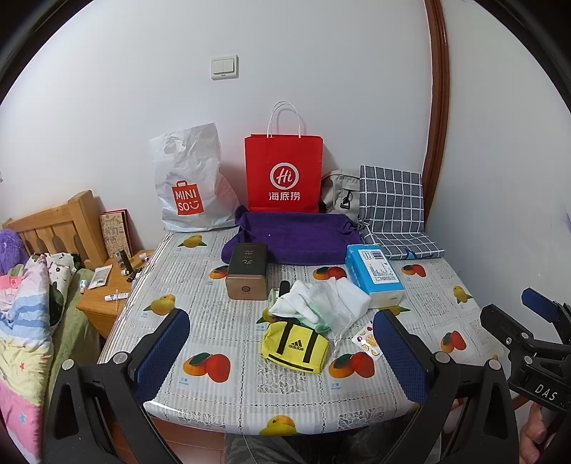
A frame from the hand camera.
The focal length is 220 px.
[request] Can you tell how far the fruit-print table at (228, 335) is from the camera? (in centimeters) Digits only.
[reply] 37.1
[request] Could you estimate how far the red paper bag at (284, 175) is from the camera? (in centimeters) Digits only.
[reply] 63.1
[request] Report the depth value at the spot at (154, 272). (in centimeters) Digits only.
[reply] 50.0
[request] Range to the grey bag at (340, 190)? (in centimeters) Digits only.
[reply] 68.5
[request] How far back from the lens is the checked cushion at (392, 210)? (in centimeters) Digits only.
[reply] 64.4
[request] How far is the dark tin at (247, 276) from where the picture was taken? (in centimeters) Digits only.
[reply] 41.7
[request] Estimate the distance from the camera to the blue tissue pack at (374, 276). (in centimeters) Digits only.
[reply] 42.6
